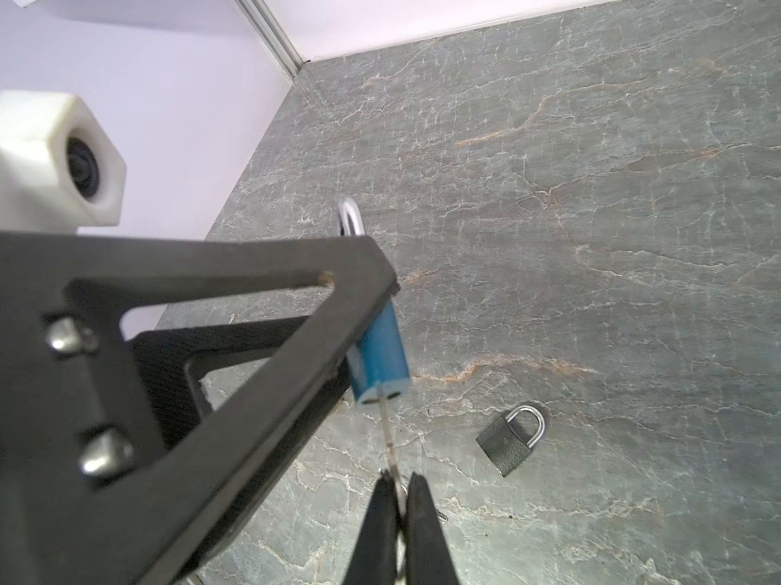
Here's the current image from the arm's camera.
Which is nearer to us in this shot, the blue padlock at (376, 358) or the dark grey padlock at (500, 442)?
blue padlock
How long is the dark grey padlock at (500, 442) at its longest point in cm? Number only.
5.2
